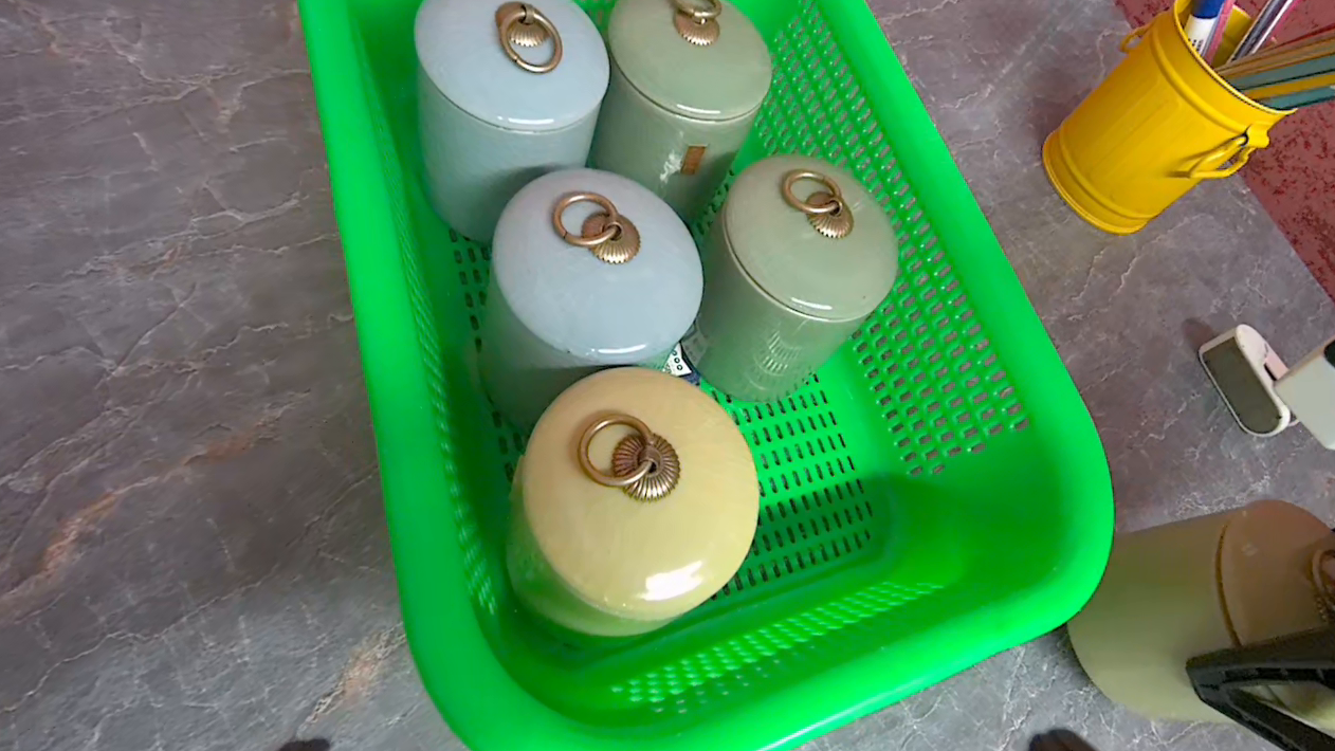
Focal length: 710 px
Prompt: Pulling a string tight with the tea canister at 1210,606 as the anchor and the tan canister at 632,506 as the far end, which way does it stretch in the image, right or left?
Response: Left.

Prompt: Suppose each object is pasted where the other one was. Is the tea canister at 1210,606 now to the right or left of the tan canister at 632,506?
Response: Left.

